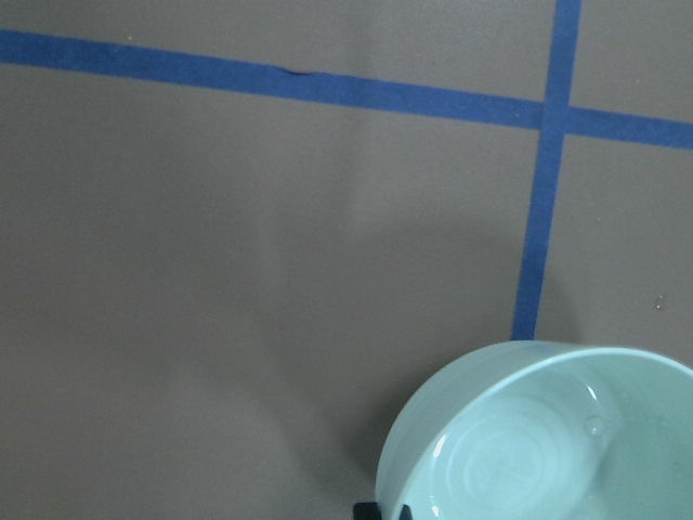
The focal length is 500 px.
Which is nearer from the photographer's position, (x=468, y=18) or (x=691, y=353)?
(x=468, y=18)

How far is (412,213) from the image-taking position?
180 millimetres

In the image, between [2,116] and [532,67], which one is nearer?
[2,116]

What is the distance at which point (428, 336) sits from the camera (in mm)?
188

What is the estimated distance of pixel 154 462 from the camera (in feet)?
0.59

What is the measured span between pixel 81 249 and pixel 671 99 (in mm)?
219

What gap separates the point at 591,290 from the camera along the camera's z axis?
19.6 cm

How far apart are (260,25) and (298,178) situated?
0.165ft

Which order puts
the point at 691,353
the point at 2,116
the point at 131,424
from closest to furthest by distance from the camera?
the point at 2,116 < the point at 131,424 < the point at 691,353

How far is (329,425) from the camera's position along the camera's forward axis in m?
0.19

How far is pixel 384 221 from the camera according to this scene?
179mm

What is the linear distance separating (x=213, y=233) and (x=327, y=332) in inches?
2.09

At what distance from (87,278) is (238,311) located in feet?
0.17

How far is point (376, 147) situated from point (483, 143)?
3.9cm

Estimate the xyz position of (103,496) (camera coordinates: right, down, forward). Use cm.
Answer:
(-8.7, 8.4, 18.0)

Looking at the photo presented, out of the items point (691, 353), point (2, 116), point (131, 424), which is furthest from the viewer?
point (691, 353)

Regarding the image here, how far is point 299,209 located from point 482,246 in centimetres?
6.9

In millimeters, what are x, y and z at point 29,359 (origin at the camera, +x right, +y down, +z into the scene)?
(-107, 33, 169)

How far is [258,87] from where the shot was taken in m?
0.17

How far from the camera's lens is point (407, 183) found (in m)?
0.18

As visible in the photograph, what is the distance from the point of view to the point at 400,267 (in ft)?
0.60

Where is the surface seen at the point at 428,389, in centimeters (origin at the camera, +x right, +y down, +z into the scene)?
(3.0, 4.7, 18.5)
